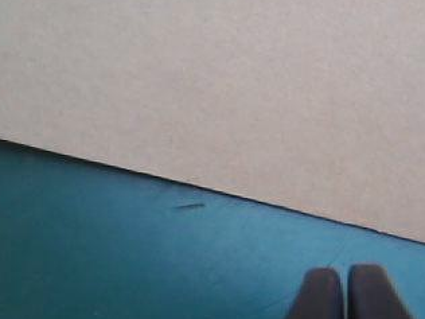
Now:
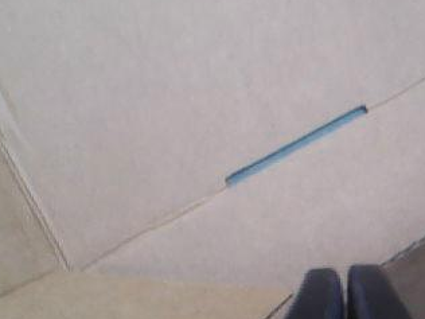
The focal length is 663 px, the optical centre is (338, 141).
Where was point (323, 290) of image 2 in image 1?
on the gripper
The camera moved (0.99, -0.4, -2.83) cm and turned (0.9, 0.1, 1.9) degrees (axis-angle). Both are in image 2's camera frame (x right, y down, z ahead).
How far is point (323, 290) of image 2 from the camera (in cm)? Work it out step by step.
Same point in image 1: it moves with the camera, so can't triangulate
Depth ~ 10.5 cm
